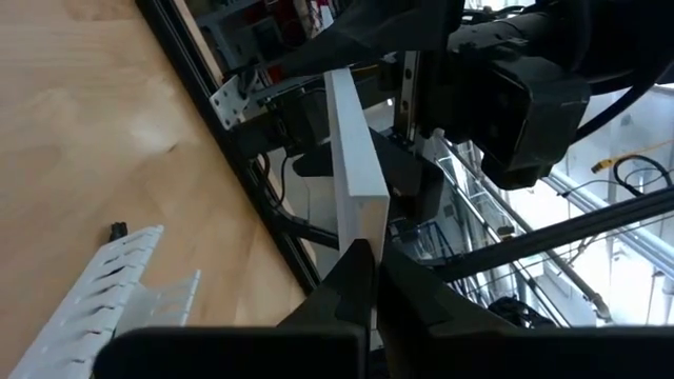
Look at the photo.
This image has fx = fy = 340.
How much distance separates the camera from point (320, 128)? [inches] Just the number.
19.0
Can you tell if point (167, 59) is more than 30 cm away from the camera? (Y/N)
Y.
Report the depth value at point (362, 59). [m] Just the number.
0.172
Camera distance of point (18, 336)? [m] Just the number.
0.165
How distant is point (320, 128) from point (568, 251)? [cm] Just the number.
330.6
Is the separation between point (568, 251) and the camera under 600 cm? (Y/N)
Y.
